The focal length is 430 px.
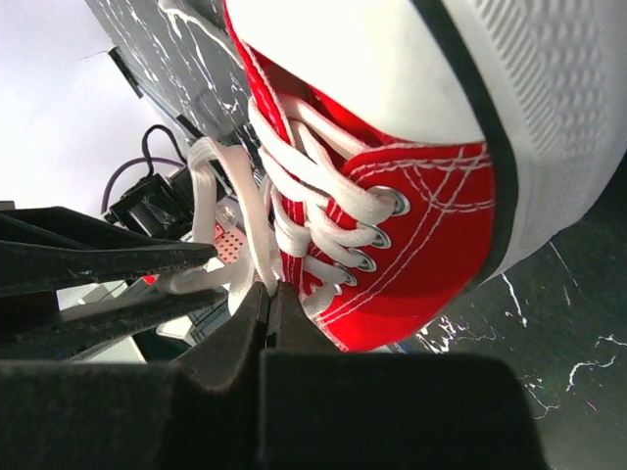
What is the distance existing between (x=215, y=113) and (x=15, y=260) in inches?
11.34

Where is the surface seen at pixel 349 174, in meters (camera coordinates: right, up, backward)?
(0.007, 0.013, -0.091)

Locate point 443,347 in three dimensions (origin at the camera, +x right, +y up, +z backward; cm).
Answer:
(9.0, -7.8, -29.7)

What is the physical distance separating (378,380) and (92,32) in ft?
2.458

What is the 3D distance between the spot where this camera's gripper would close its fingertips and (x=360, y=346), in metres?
0.043

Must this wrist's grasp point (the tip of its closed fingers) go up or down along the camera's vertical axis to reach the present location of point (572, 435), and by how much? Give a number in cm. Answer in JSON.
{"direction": "down", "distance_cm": 8.2}

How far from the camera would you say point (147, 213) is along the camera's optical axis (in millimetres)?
478

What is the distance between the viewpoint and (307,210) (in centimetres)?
12.1

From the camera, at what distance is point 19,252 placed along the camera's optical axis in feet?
0.373

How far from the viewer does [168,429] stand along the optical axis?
1.32 inches

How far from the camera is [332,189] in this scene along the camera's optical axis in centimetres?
9.7

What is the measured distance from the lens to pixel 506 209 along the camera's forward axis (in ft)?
0.262

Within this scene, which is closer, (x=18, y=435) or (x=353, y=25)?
(x=18, y=435)

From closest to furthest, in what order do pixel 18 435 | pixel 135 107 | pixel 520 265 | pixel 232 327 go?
pixel 18 435, pixel 232 327, pixel 520 265, pixel 135 107

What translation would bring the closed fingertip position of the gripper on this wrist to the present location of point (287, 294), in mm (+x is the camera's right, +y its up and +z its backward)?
(7, 2, 24)

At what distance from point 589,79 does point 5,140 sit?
77.7 cm

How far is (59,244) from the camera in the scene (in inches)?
5.38

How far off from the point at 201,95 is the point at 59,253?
28.6cm

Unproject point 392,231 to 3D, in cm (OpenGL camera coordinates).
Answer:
(1.8, 0.1, -9.9)

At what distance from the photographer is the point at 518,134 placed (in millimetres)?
64

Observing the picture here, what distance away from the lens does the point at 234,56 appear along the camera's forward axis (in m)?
0.239

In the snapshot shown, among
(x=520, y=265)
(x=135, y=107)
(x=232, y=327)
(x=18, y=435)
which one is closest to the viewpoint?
(x=18, y=435)

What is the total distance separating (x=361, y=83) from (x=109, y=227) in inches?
4.86

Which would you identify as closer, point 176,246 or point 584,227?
point 584,227

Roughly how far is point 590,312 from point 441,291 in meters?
0.056

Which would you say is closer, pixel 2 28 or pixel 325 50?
pixel 325 50

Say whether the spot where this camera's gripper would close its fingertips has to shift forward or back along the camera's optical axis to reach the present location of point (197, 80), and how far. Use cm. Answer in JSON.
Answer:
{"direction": "forward", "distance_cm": 20.0}
